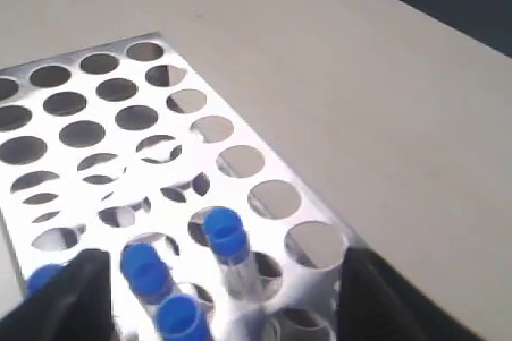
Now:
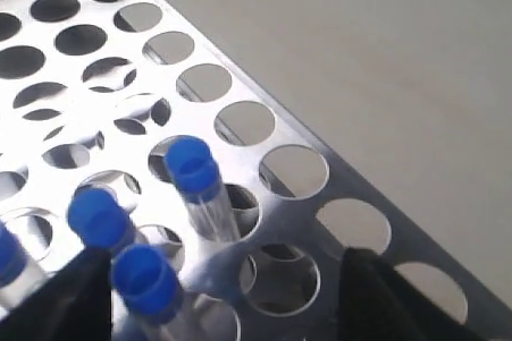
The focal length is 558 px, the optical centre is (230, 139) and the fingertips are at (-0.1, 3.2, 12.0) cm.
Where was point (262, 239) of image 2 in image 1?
[285, 303]
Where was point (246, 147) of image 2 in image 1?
[275, 220]
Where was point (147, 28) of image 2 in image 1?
[193, 111]
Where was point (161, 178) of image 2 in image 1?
[199, 242]
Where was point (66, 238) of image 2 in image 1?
[117, 287]
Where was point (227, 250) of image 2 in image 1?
[253, 311]
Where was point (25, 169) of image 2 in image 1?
[82, 225]
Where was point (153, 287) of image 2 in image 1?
[187, 331]
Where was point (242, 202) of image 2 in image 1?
[269, 270]
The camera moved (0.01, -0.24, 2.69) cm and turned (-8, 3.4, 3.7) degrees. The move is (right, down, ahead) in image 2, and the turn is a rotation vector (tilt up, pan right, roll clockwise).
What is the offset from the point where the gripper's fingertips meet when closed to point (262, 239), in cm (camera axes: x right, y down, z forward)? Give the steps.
Match in image 1: (285, 303)
Lens distortion: small
Without the rotation = (285, 303) rotated by (8, -3.4, -3.7) degrees = (258, 218)
Parallax in y = 218 - 239 = -21 px
Pixels from centre = 218 - 139 = 79 px
Depth = (focal length × move down - pixels from centre × move ahead) / parallax = (558 × (-0.24) - 79 × 2.69) / (-21) = (-133.92 - 212.51) / (-21) = -346.43 / (-21) = 16.5 cm
Right of the camera = (x - centre x) × depth / focal length = (262 - 230) × 16.5 / 558 = 0.9 cm
Down from the camera = (y - centre y) × depth / focal length = (239 - 139) × 16.5 / 558 = 3.0 cm
Offset = (right, down, depth) - fingertips = (0.9, 3.0, 16.5) - (-0.1, 3.2, 12.0) = (1.0, -0.2, 4.5) cm
Between the fingers? no
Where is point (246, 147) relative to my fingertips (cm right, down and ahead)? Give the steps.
Match in image 1: (275, 220)
Lens distortion: small
Without the rotation = (275, 220) rotated by (8, -3.4, -3.7) degrees = (244, 139)
Parallax in y = 139 - 147 = -8 px, too small to triangulate
Estimated depth ≈ 18.3 cm
Right of the camera = (x - centre x) × depth / focal length = (246 - 230) × 18.3 / 558 = 0.5 cm
Down from the camera = (y - centre y) × depth / focal length = (147 - 139) × 18.3 / 558 = 0.3 cm
Offset = (right, down, depth) - fingertips = (0.5, 0.3, 18.3) - (-0.1, 3.2, 12.0) = (0.6, -2.9, 6.3) cm
Between the fingers? no
